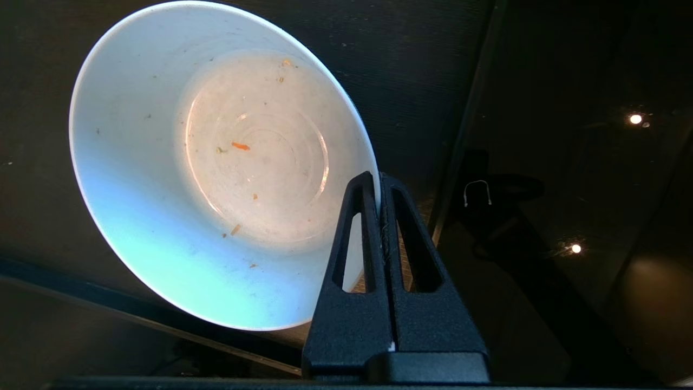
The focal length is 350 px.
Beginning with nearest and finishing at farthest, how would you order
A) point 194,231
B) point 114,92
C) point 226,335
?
point 114,92
point 194,231
point 226,335

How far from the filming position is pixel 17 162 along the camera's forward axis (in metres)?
0.220

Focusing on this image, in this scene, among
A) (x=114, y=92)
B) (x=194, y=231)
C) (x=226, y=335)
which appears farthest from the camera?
(x=226, y=335)

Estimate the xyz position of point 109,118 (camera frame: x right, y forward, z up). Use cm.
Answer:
(-9.9, 14.6, 3.3)

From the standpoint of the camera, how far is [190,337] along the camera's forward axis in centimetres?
22.6

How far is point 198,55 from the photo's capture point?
146 mm

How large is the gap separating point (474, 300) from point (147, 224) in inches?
6.91

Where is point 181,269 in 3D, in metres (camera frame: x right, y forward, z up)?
(-0.077, 0.163, -0.033)

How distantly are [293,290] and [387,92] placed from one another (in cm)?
11.0

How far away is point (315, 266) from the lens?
0.170 metres

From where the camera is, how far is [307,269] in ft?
0.562

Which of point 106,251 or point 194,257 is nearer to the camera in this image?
point 194,257

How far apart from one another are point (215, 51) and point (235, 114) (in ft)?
0.105

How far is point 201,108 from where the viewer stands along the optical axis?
0.559ft

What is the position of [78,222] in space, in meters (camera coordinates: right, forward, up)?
(-0.172, 0.224, -0.016)

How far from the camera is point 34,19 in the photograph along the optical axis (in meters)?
0.192

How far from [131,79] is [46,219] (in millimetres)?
154

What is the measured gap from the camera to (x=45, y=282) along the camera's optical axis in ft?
0.794

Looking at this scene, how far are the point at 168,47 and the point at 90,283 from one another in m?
0.190

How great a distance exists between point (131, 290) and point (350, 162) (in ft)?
0.590

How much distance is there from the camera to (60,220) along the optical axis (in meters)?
0.227

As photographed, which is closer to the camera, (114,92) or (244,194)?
(114,92)

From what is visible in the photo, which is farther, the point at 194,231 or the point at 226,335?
the point at 226,335
